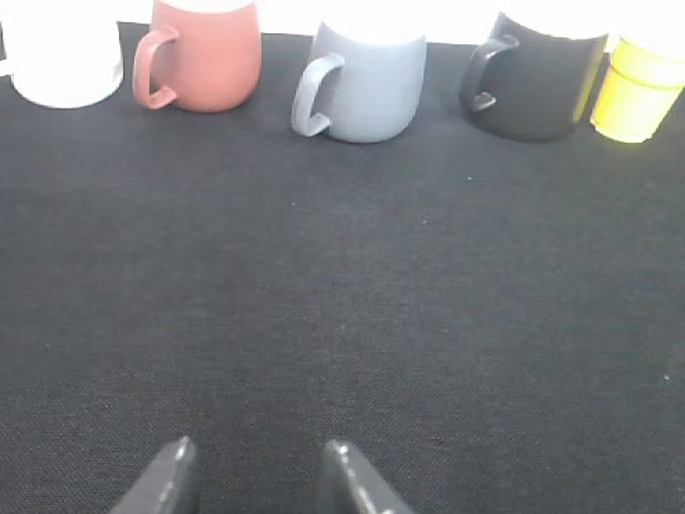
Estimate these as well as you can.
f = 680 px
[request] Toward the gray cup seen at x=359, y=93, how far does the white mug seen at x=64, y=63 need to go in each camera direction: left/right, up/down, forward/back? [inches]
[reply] Right: 8.7 inches; down: 1.4 inches; back: 1.4 inches.
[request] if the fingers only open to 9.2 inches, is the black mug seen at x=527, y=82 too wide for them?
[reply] No.
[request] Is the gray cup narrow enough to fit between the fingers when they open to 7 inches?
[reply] Yes.
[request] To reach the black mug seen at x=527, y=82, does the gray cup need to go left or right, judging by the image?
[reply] Right.
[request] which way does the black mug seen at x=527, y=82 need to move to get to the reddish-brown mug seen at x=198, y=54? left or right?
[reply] Left.
